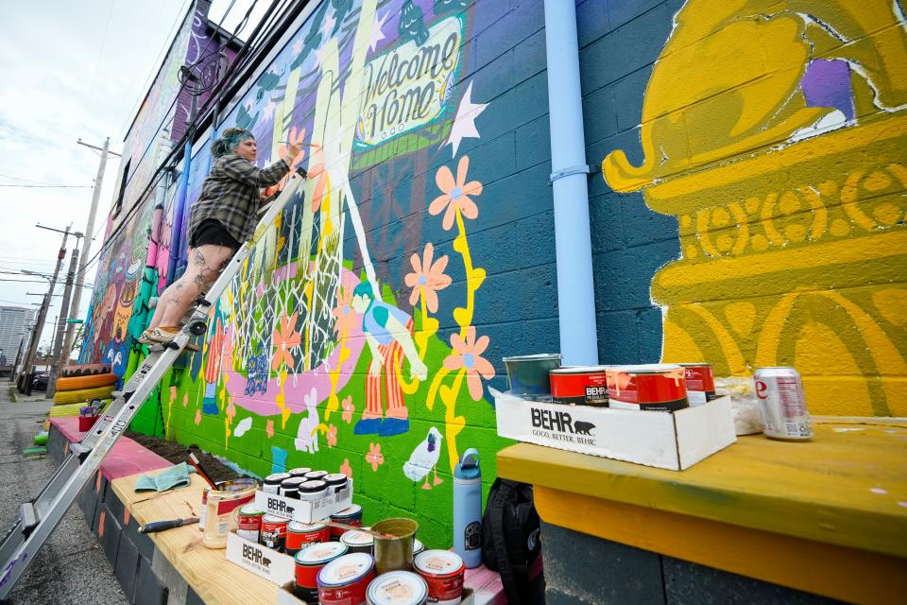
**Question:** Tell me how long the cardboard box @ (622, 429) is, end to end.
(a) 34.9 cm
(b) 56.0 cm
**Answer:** (a)

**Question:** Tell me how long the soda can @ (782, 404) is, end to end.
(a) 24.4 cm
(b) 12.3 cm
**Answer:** (b)

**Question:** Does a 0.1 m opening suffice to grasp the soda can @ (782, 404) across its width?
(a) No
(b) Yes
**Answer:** (b)

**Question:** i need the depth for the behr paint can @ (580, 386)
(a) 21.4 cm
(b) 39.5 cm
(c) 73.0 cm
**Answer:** (c)

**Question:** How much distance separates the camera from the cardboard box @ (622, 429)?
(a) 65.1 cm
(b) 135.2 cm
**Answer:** (a)

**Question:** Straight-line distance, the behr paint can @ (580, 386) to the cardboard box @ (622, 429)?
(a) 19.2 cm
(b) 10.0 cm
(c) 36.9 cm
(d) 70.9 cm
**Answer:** (b)

